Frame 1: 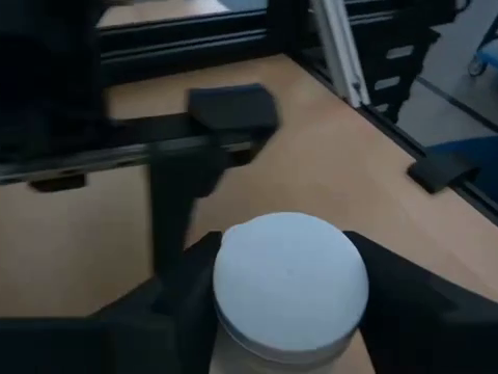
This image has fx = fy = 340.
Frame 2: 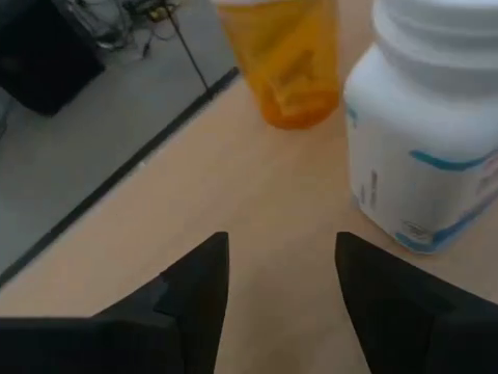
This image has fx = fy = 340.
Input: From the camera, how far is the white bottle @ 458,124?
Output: Approx. 0.063 m.
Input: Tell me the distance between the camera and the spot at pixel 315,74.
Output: Approx. 0.131 m.
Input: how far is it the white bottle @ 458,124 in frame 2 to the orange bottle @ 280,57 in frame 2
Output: Approx. 0.073 m.
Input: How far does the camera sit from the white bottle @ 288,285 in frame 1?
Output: Approx. 0.074 m.
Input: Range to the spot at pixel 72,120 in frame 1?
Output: Approx. 0.117 m.
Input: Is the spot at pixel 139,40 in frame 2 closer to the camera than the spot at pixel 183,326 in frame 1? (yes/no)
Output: No.
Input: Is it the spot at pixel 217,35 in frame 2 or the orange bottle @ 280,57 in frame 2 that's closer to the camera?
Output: The orange bottle @ 280,57 in frame 2.
